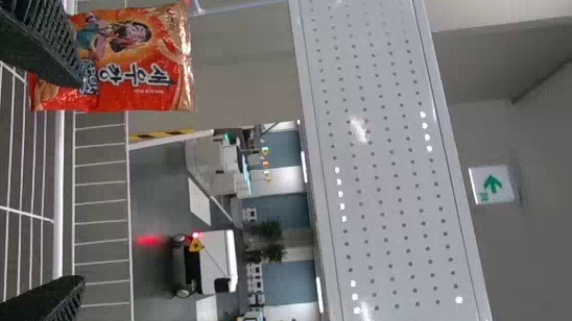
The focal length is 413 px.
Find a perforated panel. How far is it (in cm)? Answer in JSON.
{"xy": [385, 141], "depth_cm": 54.3}
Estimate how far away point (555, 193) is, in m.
2.089
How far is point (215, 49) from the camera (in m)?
1.693
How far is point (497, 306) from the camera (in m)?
2.254
